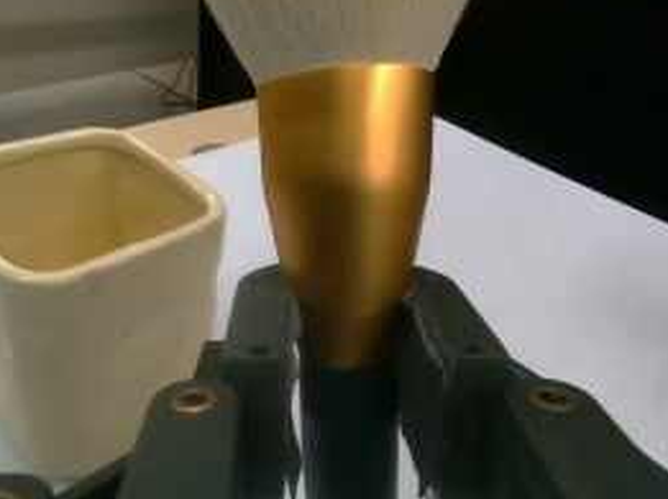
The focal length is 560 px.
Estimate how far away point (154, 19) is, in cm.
165.8
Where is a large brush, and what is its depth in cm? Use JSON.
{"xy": [336, 31], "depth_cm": 6.9}
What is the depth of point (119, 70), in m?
1.650
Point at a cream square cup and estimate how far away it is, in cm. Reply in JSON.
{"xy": [75, 223], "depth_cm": 23.7}
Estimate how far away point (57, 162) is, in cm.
21.8
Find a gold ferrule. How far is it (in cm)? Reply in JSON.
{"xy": [346, 113], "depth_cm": 7.2}
